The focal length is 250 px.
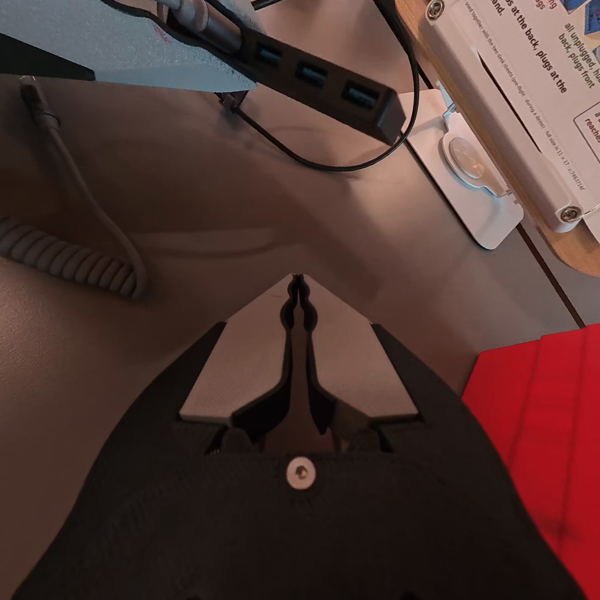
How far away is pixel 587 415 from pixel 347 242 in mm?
177

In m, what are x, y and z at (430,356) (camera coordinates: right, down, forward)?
(0.112, 0.049, 0.216)

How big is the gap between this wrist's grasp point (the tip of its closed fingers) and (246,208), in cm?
7.2

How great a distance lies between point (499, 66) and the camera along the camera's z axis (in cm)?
19.7

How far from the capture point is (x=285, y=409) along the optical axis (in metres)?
0.079

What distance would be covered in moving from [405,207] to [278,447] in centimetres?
24.8

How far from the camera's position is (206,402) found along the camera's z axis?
0.220 feet

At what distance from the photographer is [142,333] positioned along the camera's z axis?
0.134 meters

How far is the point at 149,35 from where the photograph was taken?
0.294ft

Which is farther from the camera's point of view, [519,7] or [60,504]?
[519,7]

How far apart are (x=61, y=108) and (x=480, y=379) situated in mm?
351

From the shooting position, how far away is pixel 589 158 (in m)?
0.192

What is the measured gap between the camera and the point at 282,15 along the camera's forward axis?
26.9cm

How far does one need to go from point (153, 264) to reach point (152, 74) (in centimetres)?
8.8

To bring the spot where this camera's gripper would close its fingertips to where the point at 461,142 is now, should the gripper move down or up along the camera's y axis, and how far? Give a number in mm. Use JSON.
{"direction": "up", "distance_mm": 195}

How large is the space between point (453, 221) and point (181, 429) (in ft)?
1.098

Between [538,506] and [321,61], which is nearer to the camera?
[321,61]

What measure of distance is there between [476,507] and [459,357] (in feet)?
0.714

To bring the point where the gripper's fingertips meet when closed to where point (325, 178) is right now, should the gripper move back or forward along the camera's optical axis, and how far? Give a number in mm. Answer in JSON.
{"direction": "forward", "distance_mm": 74}

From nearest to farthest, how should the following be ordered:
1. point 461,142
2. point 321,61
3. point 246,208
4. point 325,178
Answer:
point 321,61 < point 246,208 < point 325,178 < point 461,142

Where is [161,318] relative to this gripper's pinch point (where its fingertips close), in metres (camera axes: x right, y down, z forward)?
(-0.077, 0.025, -0.013)

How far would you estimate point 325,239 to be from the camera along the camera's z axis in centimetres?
20.6

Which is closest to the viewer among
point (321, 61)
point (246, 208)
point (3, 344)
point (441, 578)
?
point (441, 578)

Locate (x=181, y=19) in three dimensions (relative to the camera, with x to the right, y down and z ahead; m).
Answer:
(-0.038, -0.091, 0.082)

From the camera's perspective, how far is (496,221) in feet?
1.074

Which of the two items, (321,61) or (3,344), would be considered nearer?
(321,61)

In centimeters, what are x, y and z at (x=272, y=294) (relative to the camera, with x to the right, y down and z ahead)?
(-1.2, -0.3, 11.3)
